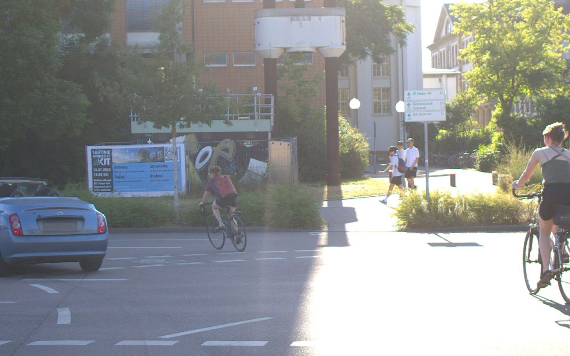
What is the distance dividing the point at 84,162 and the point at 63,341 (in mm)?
38946

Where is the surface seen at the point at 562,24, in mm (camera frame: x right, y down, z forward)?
(15489, -8524, 67487)

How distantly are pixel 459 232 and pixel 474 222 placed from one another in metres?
1.63

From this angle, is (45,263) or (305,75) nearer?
(45,263)

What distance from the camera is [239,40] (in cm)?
6840

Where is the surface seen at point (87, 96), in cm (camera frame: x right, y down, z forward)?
(-712, -290, 4343)

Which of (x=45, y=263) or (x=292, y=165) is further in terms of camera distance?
(x=292, y=165)

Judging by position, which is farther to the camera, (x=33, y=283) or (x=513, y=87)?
(x=513, y=87)

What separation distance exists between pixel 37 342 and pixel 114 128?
128 feet

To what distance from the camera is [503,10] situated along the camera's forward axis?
2653 inches

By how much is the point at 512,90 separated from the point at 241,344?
5820 cm

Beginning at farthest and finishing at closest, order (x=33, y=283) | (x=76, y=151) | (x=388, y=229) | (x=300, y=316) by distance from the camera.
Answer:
(x=76, y=151) → (x=388, y=229) → (x=33, y=283) → (x=300, y=316)

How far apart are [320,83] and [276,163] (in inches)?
657

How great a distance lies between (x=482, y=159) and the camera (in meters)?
71.1

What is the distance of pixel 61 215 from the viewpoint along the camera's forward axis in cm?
1644

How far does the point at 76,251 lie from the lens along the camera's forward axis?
16.5 metres

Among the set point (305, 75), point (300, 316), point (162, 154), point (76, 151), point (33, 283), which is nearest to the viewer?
point (300, 316)

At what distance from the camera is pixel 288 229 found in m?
29.5

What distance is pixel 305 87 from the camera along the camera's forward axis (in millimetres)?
55622

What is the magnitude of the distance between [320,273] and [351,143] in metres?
35.2

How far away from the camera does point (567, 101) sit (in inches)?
2376

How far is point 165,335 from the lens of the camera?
10.1m

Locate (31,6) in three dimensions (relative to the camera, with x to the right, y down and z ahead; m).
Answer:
(-8.86, -5.95, 42.02)
